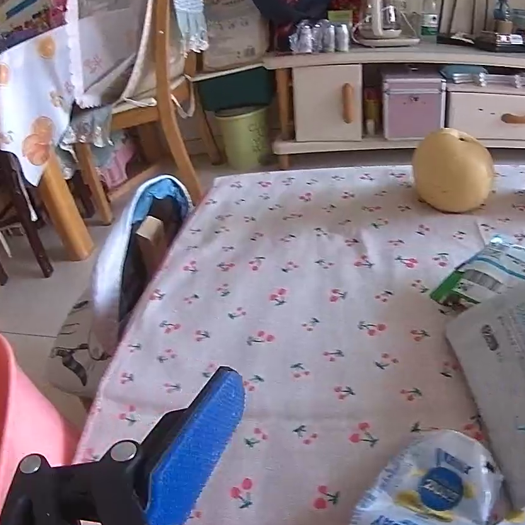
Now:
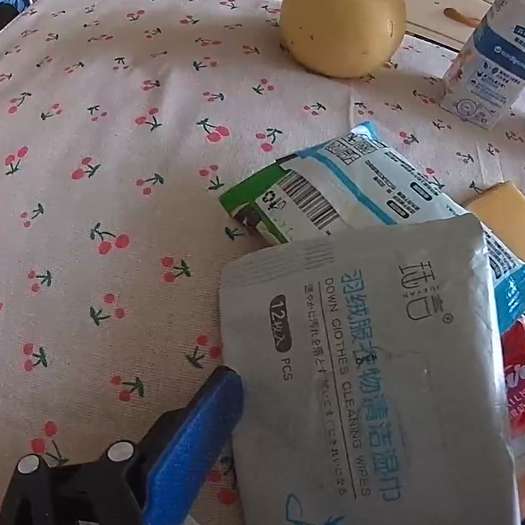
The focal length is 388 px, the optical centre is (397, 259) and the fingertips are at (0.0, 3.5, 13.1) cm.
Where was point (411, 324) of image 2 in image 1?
out of view
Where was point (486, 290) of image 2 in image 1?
out of view
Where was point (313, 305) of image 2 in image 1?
[504, 323]
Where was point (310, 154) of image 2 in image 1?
[474, 259]
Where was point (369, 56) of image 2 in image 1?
[481, 193]
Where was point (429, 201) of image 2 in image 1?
out of view
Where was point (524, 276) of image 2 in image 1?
out of view
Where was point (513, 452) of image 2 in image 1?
out of view
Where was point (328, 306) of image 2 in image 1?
[512, 322]
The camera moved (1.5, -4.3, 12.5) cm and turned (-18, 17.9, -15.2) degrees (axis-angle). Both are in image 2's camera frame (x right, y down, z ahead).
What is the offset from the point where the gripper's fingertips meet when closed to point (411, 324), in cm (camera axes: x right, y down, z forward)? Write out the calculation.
In image 1: out of view, so can't triangulate
Depth by eye ≈ 11.1 cm
Right of the camera = (x - centre x) * depth / focal length = (411 - 397) * 11.1 / 388 = 0.4 cm
Down from the camera = (y - centre y) * depth / focal length = (324 - 259) * 11.1 / 388 = 1.9 cm
From the fingertips = (right, down, depth) - fingertips = (0.4, 1.9, 11.1) - (0.0, 3.5, 13.1) = (0.4, -1.6, -2.0) cm
Between the fingers? no
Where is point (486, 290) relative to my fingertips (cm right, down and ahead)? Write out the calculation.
In image 1: out of view, so can't triangulate
Depth by eye ≈ 11.6 cm
Right of the camera = (x - centre x) * depth / focal length = (486 - 397) * 11.6 / 388 = 2.7 cm
Down from the camera = (y - centre y) * depth / focal length = (290 - 259) * 11.6 / 388 = 0.9 cm
From the fingertips = (right, down, depth) - fingertips = (2.7, 0.9, 11.6) - (0.0, 3.5, 13.1) = (2.7, -2.6, -1.5) cm
Between the fingers? no
